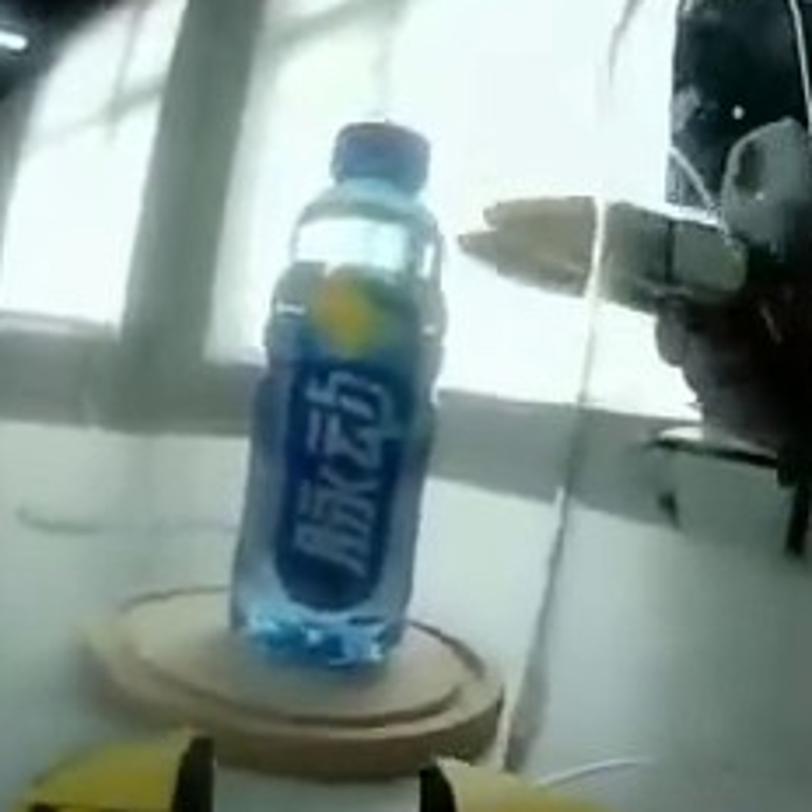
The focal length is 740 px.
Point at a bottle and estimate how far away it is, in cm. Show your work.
Pixel: (355, 327)
Edge pixels: (264, 383), (431, 405)
Apparent span = sqrt((431 - 264)^2 + (405 - 383)^2) = 168 px
Actual span: about 6.1 cm
Distance = focal length * actual span / apparent span = 740 * 6.1 / 168 = 26.9 cm
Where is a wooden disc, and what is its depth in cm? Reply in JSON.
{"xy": [316, 722], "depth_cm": 23.4}
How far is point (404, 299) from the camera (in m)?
0.26
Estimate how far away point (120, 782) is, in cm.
9.4
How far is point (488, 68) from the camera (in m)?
1.66
